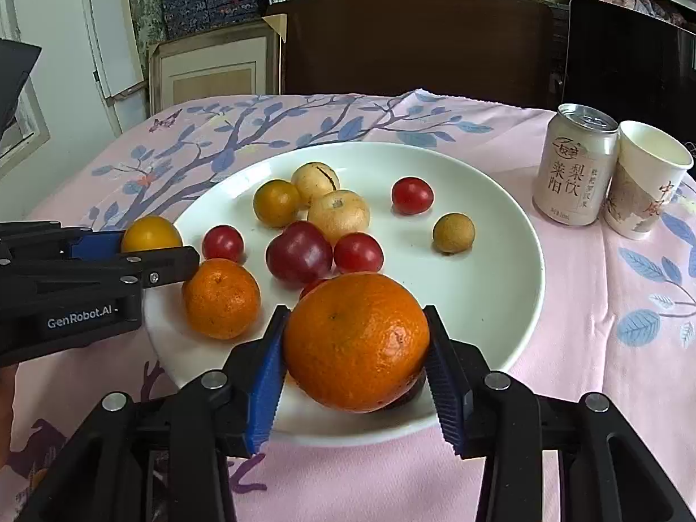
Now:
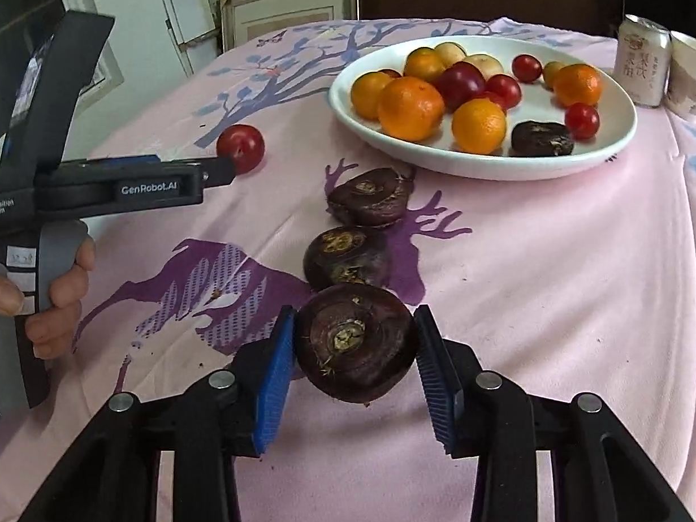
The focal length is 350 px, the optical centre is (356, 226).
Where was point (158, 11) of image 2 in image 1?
[86, 61]
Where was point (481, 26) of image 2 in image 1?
[384, 109]
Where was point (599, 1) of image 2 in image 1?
[540, 50]
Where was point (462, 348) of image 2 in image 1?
on the gripper
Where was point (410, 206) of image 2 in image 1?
hidden
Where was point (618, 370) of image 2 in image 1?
out of view
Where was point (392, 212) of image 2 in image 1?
hidden
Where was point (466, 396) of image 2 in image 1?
on the gripper
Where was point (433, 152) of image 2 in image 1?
hidden
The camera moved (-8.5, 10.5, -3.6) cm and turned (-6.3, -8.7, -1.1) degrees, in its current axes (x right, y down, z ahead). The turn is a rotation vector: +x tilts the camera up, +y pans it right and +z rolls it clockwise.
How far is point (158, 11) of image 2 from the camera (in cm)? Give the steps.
In image 1: (86, 61)
Lens distortion: too large to triangulate
Depth ~ 101.6 cm
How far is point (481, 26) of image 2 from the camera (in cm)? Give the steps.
In image 1: (384, 109)
Lens distortion: too large to triangulate
Depth ~ 43.1 cm
